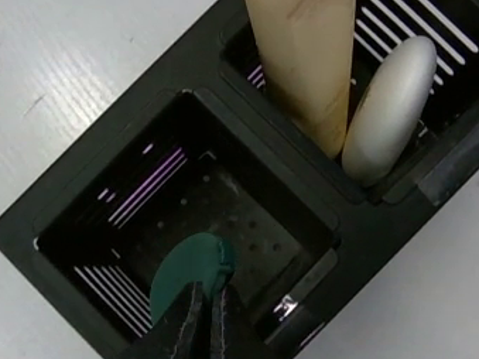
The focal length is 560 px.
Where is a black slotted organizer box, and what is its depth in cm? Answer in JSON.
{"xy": [72, 231], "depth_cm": 21.6}
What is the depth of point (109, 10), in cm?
33.0
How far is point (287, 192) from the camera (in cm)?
19.7
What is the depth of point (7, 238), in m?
0.19
